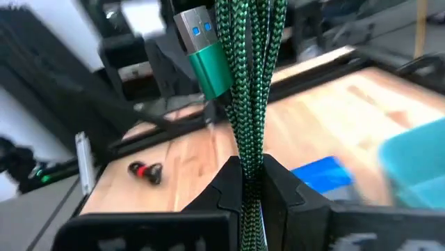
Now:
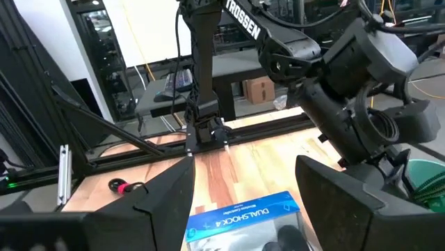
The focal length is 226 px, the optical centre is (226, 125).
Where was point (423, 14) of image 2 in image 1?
out of view
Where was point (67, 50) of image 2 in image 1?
[85, 40]
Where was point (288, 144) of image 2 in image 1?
[324, 97]
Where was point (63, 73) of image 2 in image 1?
[87, 63]
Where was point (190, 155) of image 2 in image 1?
[209, 125]
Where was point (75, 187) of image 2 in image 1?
[99, 174]
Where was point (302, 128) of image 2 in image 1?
[339, 75]
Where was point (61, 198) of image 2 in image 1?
[86, 188]
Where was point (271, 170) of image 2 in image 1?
[306, 131]
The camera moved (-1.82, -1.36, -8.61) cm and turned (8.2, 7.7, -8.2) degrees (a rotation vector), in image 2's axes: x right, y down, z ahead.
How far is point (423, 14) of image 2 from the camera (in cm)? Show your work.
In image 1: out of view, so can't triangulate
Estimated depth ≈ 230.7 cm
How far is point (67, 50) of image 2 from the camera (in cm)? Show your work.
In image 1: (85, 40)
Lens distortion: small
Corrected for the turn = (85, 40) rotated by (-8.2, -7.7, 8.2) degrees = (60, 47)
Parallax in x = 60 - 67 = -7 px, too small to triangulate
Estimated depth ≈ 279.3 cm
